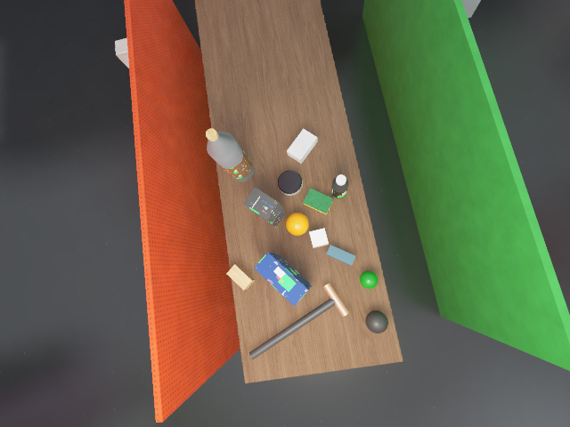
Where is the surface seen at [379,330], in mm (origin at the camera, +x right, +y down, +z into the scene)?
(281, 347, 893)

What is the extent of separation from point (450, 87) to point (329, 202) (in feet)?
1.789

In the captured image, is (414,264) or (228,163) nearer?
(228,163)

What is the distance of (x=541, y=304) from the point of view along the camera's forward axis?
758 mm

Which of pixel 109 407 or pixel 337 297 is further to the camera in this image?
pixel 109 407

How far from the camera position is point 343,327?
37.94 inches

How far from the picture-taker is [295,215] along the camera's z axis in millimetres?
984

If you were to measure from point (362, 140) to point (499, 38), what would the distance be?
965mm

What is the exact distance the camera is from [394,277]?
5.100 ft

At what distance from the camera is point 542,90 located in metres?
1.623

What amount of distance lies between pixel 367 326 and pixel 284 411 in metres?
0.913

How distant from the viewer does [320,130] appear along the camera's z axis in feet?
3.584

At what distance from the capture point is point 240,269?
0.996 meters

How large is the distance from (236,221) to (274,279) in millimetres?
332

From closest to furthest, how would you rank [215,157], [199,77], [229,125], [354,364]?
[215,157] < [354,364] < [229,125] < [199,77]

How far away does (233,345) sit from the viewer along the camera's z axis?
1.465 meters

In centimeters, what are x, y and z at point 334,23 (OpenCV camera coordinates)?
(30.5, -117.5, 186.1)
